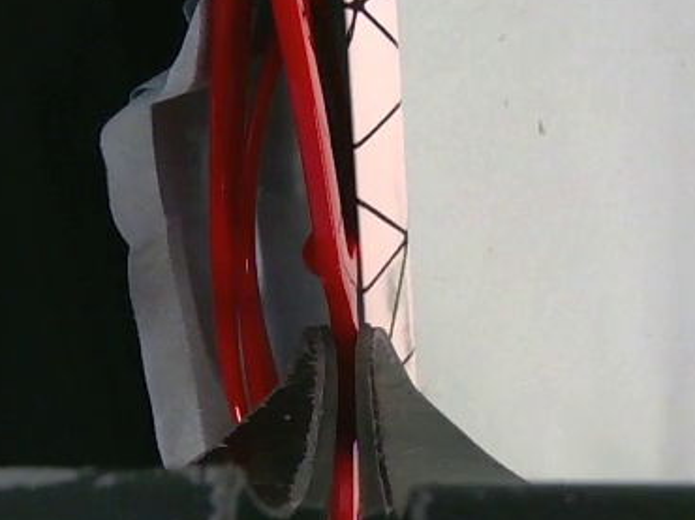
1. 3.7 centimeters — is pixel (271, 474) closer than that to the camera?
Nope.
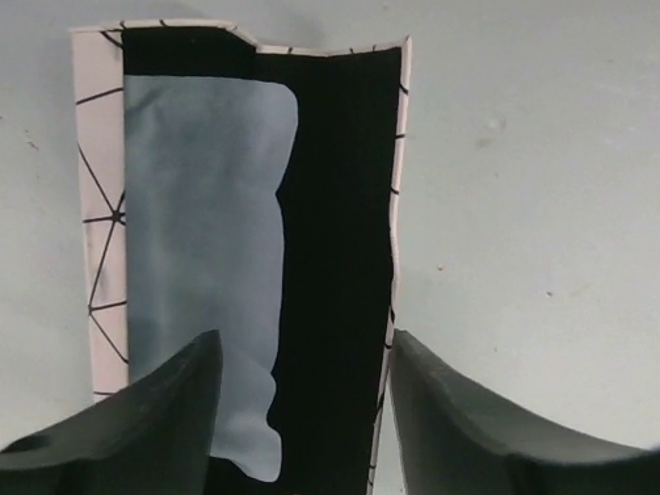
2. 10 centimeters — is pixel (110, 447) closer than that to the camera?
Yep.
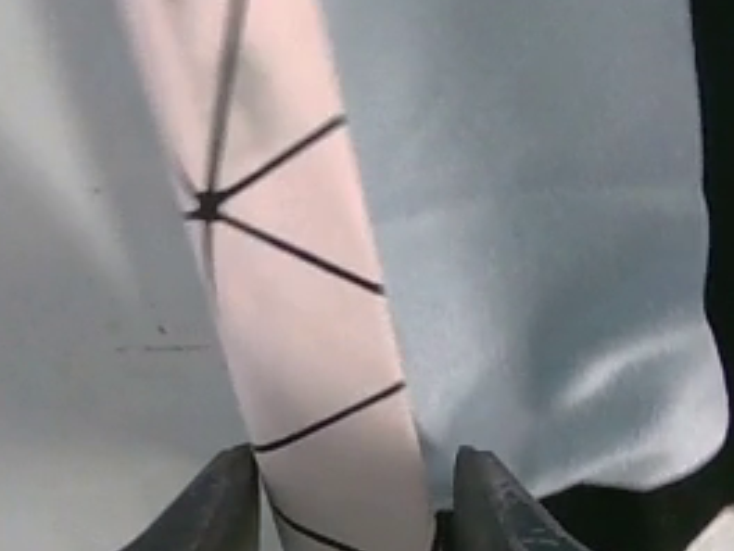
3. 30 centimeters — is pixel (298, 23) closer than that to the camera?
Yep.
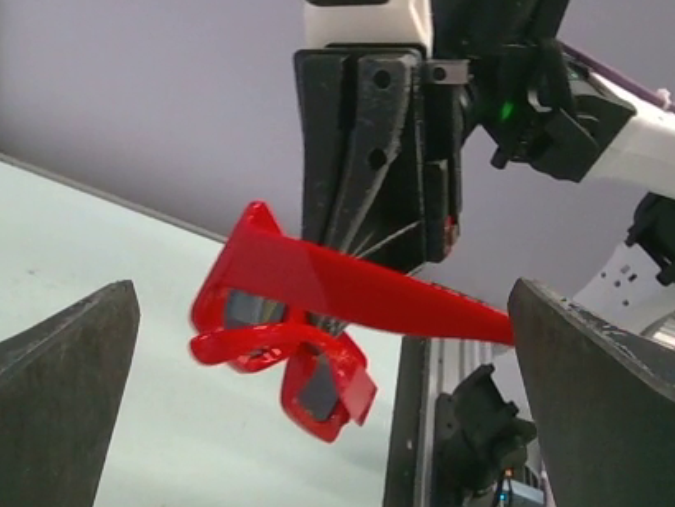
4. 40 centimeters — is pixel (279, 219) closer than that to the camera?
Nope.
